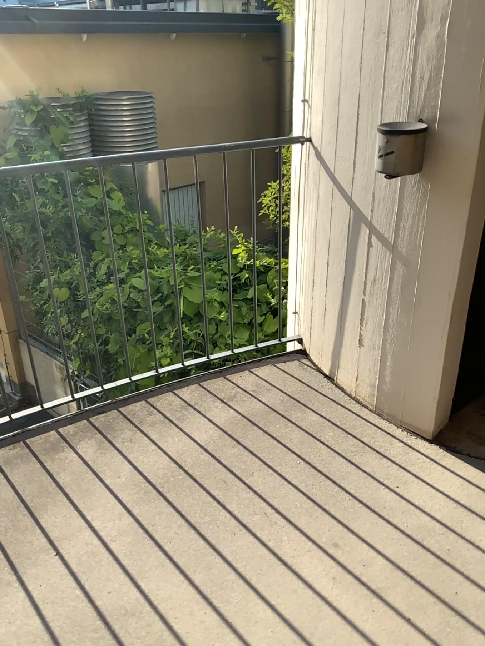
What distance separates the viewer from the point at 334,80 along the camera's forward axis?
2.15 metres

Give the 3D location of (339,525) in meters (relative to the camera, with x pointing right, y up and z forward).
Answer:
(0.31, -0.66, 1.85)

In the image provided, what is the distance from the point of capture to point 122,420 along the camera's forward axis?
7.75 ft

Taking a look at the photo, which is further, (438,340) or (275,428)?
(275,428)

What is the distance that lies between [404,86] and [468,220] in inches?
19.1

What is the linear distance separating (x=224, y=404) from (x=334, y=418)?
1.53 feet

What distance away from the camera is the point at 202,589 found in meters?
1.63

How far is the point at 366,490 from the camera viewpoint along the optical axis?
199 cm

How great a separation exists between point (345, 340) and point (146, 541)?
1167mm

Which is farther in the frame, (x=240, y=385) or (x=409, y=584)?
(x=240, y=385)

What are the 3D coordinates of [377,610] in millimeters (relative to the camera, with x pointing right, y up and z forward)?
(370, -792, 1572)

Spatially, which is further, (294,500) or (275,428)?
(275,428)

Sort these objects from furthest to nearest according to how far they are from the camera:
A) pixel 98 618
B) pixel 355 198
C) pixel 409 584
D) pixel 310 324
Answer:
1. pixel 310 324
2. pixel 355 198
3. pixel 409 584
4. pixel 98 618

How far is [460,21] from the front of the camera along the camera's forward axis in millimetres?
1646

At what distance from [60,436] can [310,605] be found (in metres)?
1.17

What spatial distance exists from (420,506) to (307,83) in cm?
169

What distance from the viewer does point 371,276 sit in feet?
7.26

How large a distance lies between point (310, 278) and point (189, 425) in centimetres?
85

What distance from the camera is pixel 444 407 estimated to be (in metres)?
2.20

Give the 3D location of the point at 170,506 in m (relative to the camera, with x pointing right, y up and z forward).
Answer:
(-0.24, -0.62, 1.93)

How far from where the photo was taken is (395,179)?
1.99 metres

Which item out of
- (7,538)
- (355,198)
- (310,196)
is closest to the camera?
(7,538)

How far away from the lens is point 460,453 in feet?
7.08
